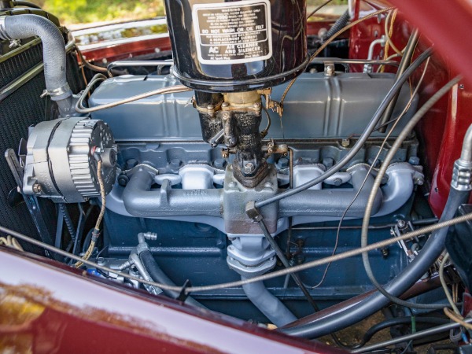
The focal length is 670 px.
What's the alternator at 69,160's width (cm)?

15.4 centimeters

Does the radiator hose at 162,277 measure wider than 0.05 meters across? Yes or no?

No

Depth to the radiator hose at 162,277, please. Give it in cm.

134.3 centimeters

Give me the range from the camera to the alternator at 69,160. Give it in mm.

1200 millimeters

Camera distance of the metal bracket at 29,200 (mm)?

1263 millimeters

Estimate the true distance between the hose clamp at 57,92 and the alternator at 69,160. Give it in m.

0.163 meters

